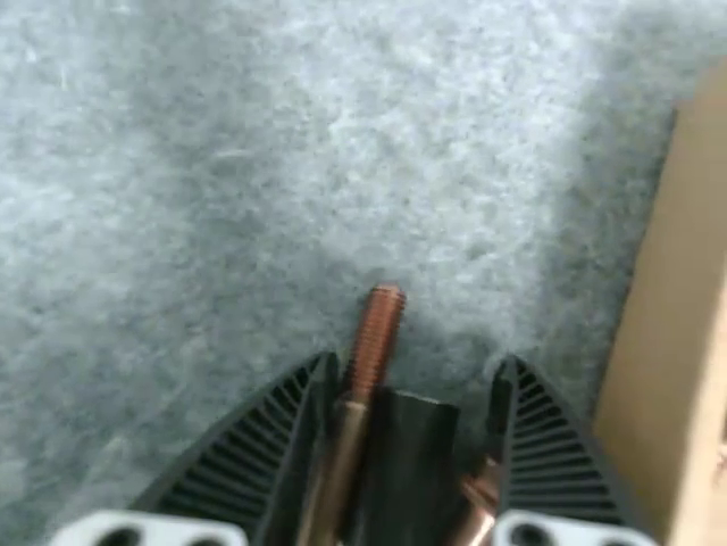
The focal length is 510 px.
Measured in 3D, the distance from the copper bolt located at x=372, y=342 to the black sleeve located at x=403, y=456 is 2.7 cm.
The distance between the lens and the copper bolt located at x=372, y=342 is 11.7 cm.
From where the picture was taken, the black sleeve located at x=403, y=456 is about 10.1 cm away.
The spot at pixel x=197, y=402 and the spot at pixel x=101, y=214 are 5.3 cm apart.
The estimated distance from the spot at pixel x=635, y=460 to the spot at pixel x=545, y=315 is 4.0 cm.
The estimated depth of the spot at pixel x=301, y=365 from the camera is 11.2 cm.
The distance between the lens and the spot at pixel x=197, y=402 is 12.0 cm.
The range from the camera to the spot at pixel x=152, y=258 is 12.7 cm.
